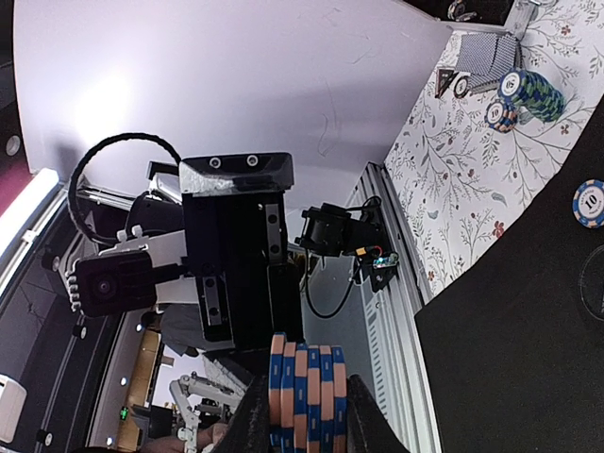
**Question:** Depth of point (59, 347) from the viewer, in centimeters? Leave out the unit.
**Answer:** 296.2

**Question:** Checking: how far is point (52, 144) from my camera right now, in centimeters? Leave out the unit.
**Answer:** 67.2

**Question:** How much greater is the camera distance to point (355, 45) than to point (513, 198), in centimeters? Leave out the unit.
**Answer:** 25.6

**Question:** Can you estimate how far point (513, 198) is from point (482, 283), in centimeters? Leave out the unit.
**Answer:** 9.9

**Question:** how far away is point (482, 283) from the camera in this shot
I need it in centimeters. Leave out the unit.
**Answer:** 31.2

**Question:** I'm checking: point (352, 341) further than 30 centimeters from the camera? (Y/N)
**Answer:** Y

**Question:** Please report the distance between the lens and point (496, 259). I need it in centimeters. Leave out the unit.
**Answer:** 30.2

**Question:** what's the real distance point (496, 259) to point (59, 347)
I need it in centimeters. Leave out the unit.
**Answer:** 442.0

